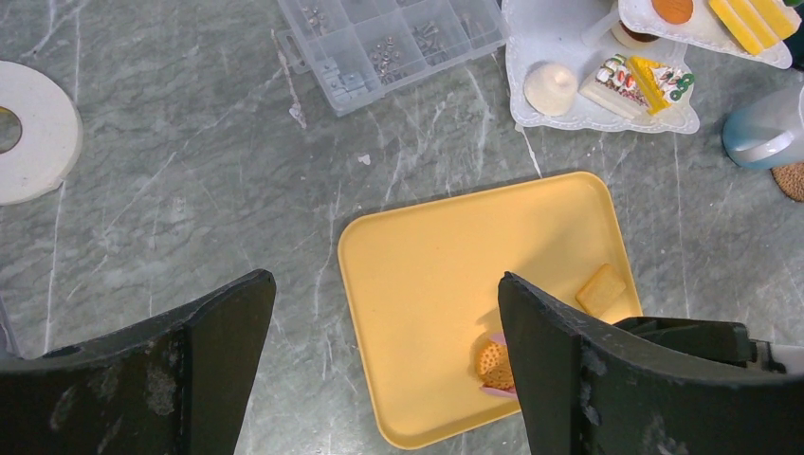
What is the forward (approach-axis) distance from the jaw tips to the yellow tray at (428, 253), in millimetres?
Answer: 160
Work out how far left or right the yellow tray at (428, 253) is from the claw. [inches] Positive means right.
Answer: 1.2
